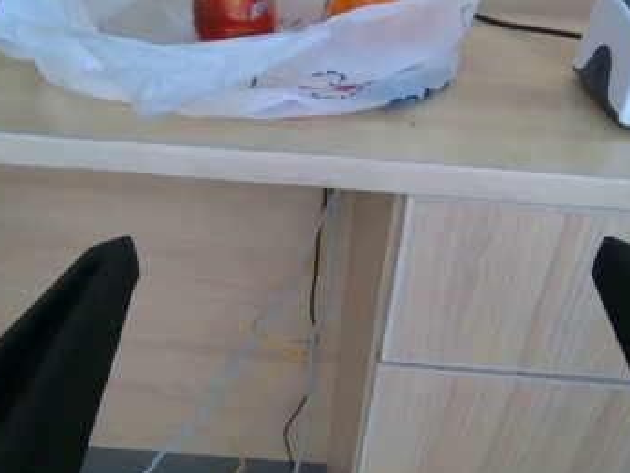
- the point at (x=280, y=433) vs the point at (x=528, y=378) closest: The point at (x=528, y=378)
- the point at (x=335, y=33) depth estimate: 354 mm
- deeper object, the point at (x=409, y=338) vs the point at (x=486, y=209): The point at (x=409, y=338)
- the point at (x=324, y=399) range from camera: 1107 mm
